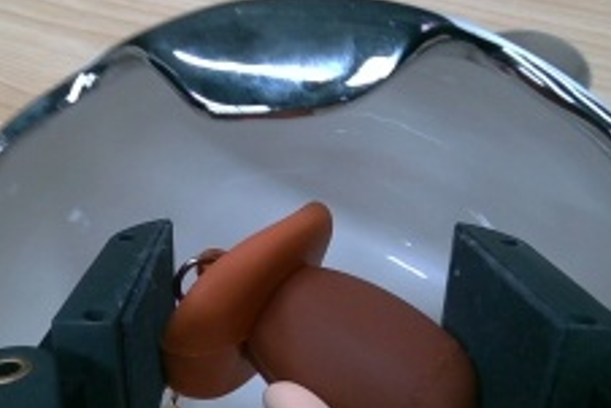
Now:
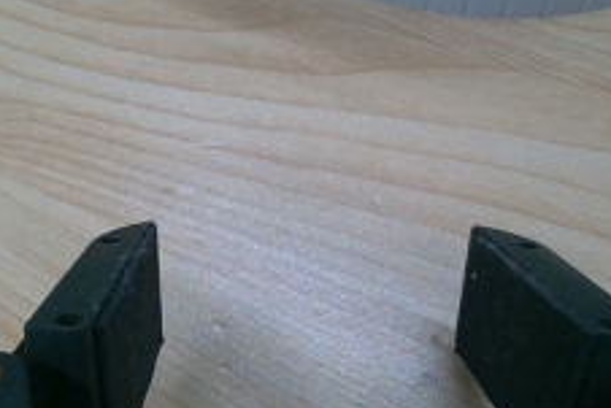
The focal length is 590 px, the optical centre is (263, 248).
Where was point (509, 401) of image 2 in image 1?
on the gripper
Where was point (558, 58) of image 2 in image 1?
out of view
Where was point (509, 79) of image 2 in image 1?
out of view
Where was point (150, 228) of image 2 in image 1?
on the gripper
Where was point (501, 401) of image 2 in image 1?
on the gripper
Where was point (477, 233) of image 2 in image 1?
on the gripper
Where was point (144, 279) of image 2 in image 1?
on the gripper
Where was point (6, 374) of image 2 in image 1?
on the gripper
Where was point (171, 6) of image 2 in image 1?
out of view
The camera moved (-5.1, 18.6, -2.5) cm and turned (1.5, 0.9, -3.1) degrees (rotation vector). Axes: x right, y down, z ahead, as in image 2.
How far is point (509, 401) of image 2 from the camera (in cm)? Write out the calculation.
Same point in image 1: it moves with the camera, so can't triangulate
Depth: about 8.1 cm
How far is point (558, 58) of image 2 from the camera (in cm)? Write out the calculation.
Same point in image 1: out of view, so can't triangulate
Depth: about 14.9 cm
